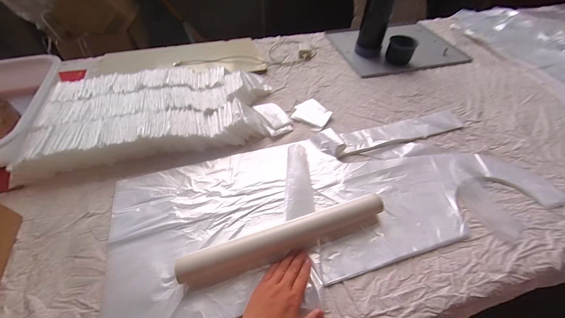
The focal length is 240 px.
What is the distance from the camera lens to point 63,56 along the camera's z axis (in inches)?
50.75

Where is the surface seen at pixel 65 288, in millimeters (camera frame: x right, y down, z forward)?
(-334, 200, 373)

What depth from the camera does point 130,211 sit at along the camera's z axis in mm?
448

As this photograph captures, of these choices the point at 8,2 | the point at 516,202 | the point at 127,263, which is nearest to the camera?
the point at 127,263

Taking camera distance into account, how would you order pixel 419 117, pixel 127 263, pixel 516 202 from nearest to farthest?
pixel 127 263
pixel 516 202
pixel 419 117

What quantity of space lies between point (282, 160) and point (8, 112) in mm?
661

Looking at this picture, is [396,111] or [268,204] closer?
[268,204]

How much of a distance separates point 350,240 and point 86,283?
17.18 inches

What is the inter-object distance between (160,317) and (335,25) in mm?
2060

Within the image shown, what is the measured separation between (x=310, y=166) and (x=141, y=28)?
5.306ft

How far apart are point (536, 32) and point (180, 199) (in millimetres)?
1336

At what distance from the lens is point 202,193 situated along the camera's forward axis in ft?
1.580

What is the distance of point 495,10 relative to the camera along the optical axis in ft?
3.457

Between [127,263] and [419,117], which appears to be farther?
[419,117]

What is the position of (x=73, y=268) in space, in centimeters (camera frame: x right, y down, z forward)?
(-33.9, 17.8, 39.1)

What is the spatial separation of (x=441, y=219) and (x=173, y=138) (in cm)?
55.8

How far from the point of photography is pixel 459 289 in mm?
385

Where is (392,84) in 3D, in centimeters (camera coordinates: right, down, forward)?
(34.4, -23.2, 75.3)

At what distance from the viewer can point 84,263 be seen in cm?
39.7

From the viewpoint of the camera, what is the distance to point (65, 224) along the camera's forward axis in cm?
43.3

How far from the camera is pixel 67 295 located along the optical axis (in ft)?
1.204

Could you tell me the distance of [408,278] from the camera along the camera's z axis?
393 mm

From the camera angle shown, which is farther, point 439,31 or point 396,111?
point 439,31
